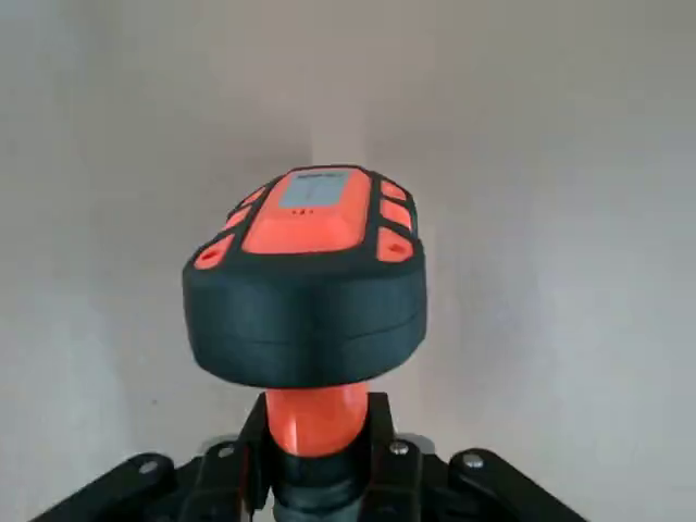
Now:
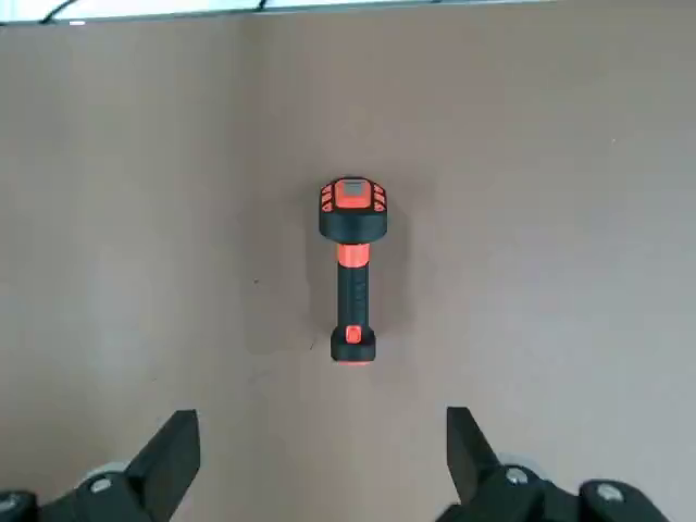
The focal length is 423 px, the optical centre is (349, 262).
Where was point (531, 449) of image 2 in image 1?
out of view
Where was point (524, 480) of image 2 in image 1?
on the gripper
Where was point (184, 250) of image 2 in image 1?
[19, 360]
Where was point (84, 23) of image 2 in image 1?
out of view
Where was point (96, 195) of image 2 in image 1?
out of view
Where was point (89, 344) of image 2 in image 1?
out of view
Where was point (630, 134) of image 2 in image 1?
out of view
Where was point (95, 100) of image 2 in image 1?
out of view
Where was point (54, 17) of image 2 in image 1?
out of view
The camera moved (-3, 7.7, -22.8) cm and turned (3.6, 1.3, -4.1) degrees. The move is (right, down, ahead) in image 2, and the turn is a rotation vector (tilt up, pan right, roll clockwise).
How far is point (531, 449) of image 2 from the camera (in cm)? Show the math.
In image 1: out of view, so can't triangulate
Depth by eye ≈ 51.1 cm
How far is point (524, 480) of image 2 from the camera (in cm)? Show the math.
In image 1: it moves with the camera, so can't triangulate
Depth by eye ≈ 9.2 cm
